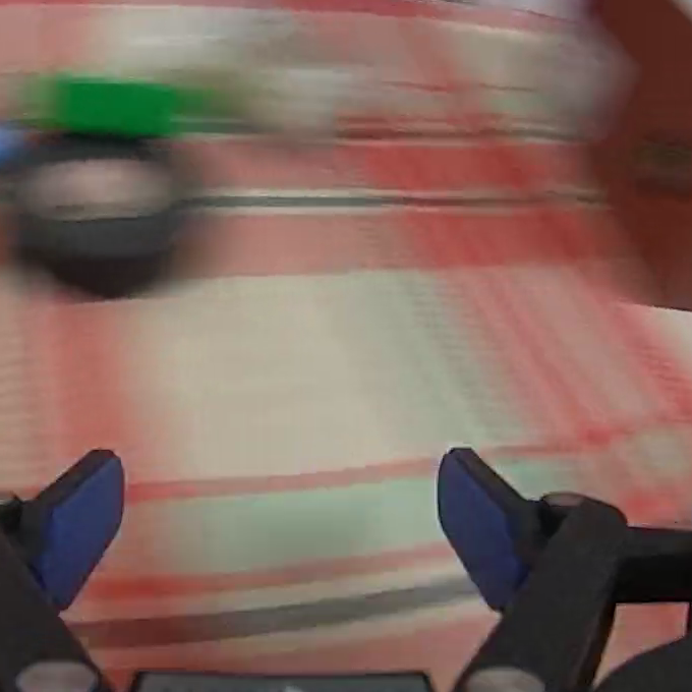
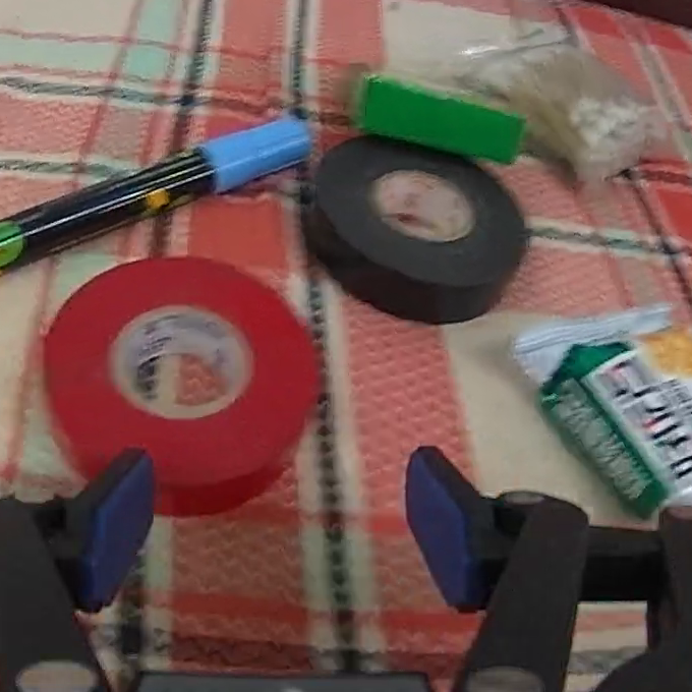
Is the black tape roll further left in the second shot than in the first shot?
no
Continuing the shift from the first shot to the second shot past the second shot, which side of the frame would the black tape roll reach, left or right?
right
